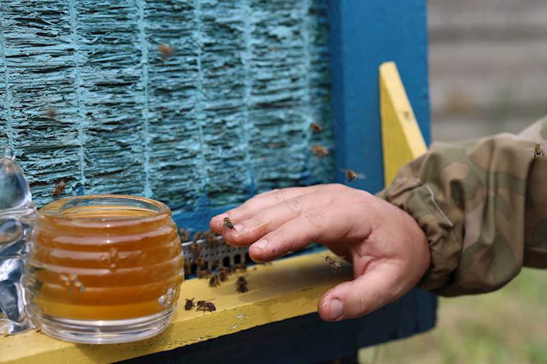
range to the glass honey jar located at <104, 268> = 50.3 centimetres.
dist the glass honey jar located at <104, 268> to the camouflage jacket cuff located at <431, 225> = 24.4 centimetres.
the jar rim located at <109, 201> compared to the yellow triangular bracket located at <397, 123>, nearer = The jar rim.
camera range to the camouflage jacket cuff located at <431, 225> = 64.5 centimetres.
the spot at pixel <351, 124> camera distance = 72.3 centimetres.
